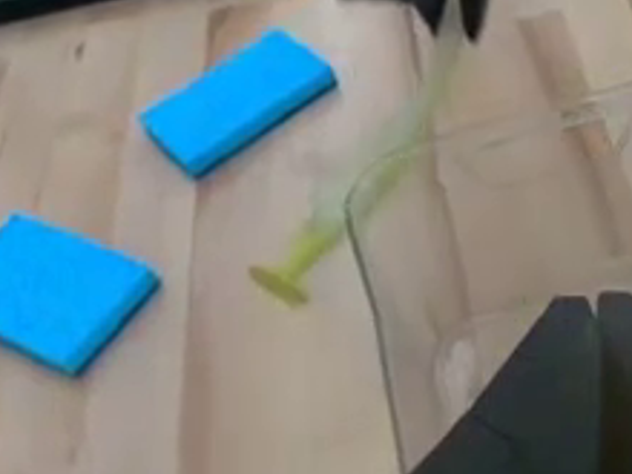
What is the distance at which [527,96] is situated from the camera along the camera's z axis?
0.521 meters

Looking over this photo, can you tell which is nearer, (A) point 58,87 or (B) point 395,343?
(B) point 395,343

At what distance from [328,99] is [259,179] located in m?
0.070

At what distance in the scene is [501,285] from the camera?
44.1cm

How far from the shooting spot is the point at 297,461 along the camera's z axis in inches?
16.32

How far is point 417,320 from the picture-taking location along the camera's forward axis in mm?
444

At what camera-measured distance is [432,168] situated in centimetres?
50.5

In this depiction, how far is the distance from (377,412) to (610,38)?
272 mm

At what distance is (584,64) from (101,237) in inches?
11.37

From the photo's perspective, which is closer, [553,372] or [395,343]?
[553,372]

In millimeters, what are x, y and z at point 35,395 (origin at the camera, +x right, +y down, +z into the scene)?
(-128, 74, 483)

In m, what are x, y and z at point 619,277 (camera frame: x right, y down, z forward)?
(0.143, 0.020, 0.424)

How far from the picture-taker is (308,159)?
0.536 metres

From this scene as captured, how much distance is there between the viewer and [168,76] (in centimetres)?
62.4

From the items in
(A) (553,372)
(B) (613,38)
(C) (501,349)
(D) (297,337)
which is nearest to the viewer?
(A) (553,372)

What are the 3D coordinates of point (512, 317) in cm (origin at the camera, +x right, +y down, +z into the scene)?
(9.2, 3.8, 42.8)

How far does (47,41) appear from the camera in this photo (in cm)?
69.1

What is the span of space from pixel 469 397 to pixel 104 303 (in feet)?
0.626

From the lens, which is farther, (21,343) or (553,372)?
(21,343)

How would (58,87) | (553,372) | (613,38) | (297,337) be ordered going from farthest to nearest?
(58,87), (613,38), (297,337), (553,372)

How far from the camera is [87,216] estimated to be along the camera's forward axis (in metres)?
0.557

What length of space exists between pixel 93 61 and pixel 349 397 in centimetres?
34.1

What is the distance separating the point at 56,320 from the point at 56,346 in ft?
0.050
